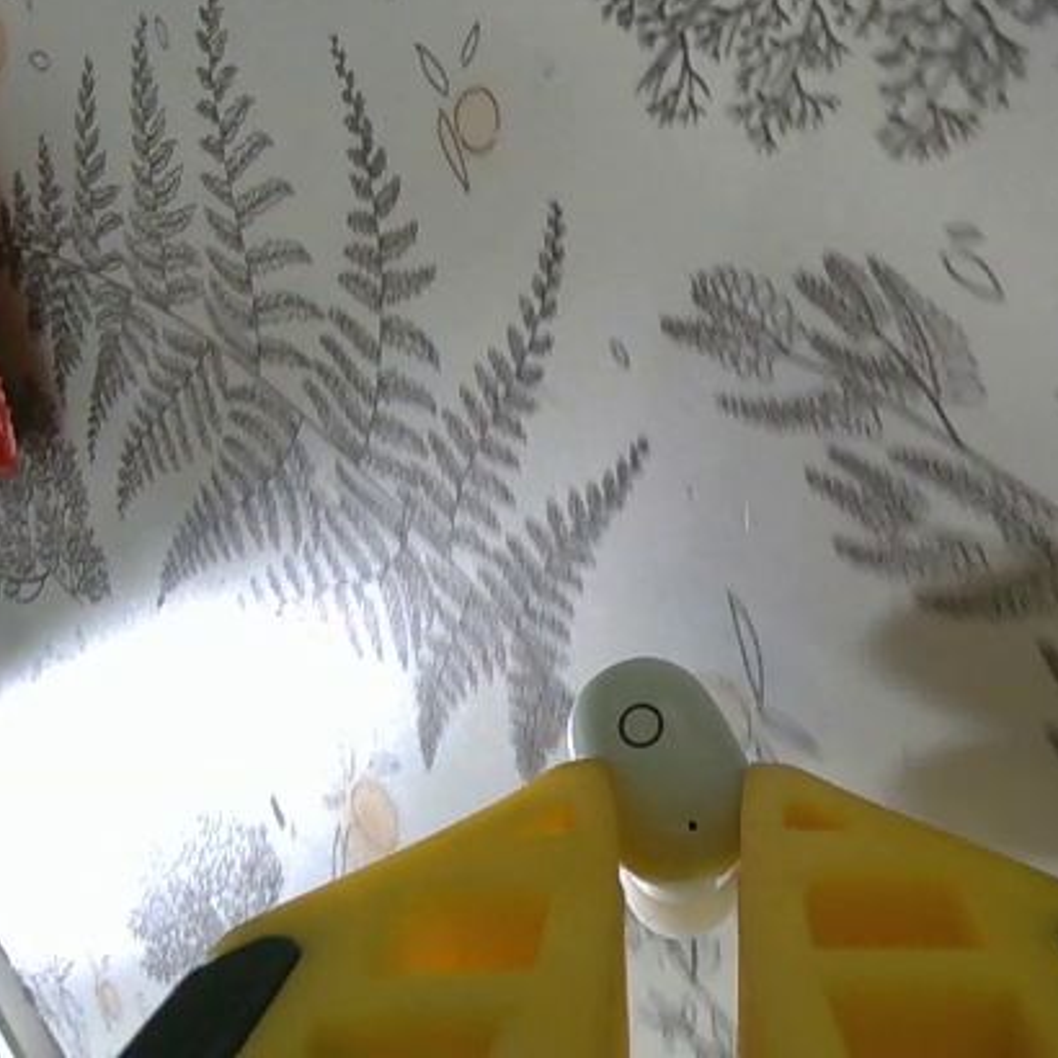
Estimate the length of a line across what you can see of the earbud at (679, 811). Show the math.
Actual size ≈ 2.7 cm
Opposite edges: (623, 664), (720, 919)
Size in pixels = √((720 − 623)² + (919 − 664)²) = 273 px
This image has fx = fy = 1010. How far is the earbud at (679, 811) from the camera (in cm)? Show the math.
Depth = focal length × actual size ÷ size in pixels = 1010 × 2.7 ÷ 273 = 10.0 cm
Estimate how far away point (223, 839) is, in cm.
17.5
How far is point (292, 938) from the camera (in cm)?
6.3
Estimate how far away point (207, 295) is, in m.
0.154
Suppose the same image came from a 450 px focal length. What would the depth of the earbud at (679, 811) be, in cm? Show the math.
Depth = focal length × actual size ÷ size in pixels = 450 × 2.7 ÷ 273 = 4.5 cm
